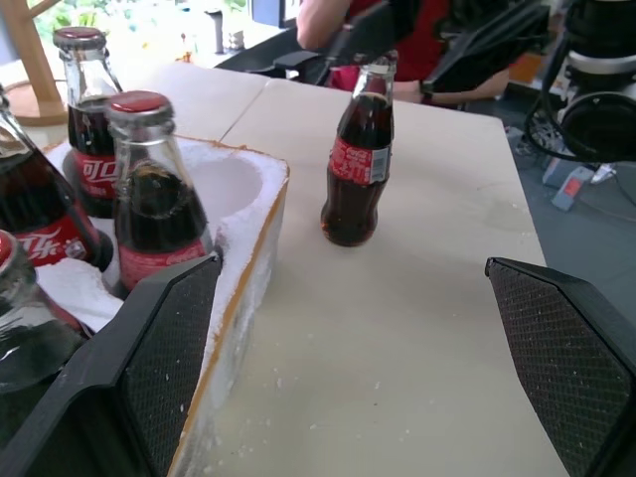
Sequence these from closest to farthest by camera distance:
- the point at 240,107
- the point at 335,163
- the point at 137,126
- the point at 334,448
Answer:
1. the point at 137,126
2. the point at 334,448
3. the point at 335,163
4. the point at 240,107

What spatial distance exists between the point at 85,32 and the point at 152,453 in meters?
0.26

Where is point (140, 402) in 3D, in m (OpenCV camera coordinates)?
(-0.027, 0.025, 0.061)

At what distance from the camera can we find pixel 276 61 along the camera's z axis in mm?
1072

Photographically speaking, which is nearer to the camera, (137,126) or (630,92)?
(137,126)

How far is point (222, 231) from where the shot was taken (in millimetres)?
242

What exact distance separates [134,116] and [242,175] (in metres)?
0.13

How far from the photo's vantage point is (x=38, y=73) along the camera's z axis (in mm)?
497

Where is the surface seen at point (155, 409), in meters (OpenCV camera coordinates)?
(-0.027, 0.028, 0.065)

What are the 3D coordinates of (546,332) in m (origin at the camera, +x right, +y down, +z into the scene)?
(0.046, 0.018, 0.077)

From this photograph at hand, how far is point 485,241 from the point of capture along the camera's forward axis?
0.41 meters

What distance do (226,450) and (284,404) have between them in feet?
0.15

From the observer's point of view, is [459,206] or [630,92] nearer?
[630,92]

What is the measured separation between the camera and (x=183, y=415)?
0.08 m

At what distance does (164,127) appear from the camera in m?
0.17

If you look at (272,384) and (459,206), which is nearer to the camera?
(272,384)

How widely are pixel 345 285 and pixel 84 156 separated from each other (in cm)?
22.0

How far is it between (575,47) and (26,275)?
34.3 centimetres

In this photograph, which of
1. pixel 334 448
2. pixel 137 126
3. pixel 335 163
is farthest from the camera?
pixel 335 163

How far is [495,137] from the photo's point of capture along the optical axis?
606 mm

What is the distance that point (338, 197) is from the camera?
35.1 cm

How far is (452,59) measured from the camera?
21.3 centimetres
